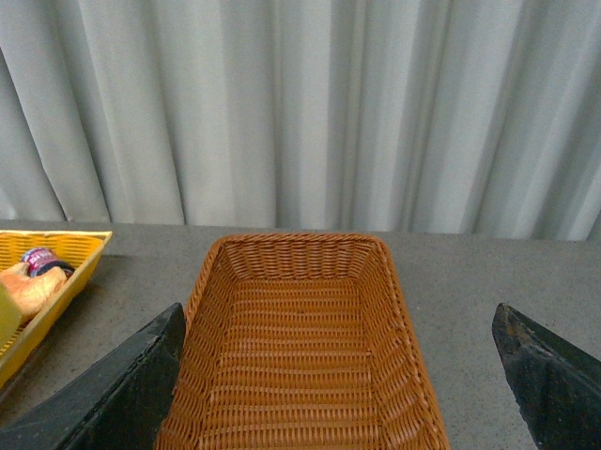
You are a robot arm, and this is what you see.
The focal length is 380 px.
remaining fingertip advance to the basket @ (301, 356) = 8.6 in
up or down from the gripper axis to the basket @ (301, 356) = down
